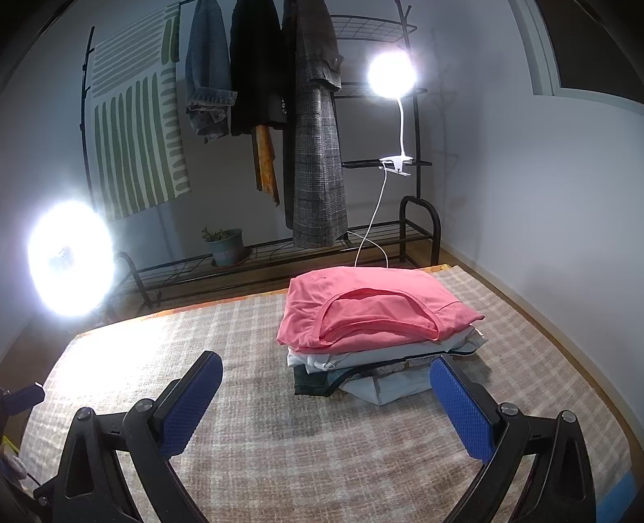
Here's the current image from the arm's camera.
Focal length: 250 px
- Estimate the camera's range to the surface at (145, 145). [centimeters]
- Approximately 68.4 cm
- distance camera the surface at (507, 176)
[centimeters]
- Approximately 82.8 cm
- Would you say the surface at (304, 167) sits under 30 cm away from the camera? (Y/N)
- N
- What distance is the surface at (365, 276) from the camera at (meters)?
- Approximately 0.432 m
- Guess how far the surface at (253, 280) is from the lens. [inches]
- Approximately 48.5 in
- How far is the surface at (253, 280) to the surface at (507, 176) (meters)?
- Approximately 1.302 m
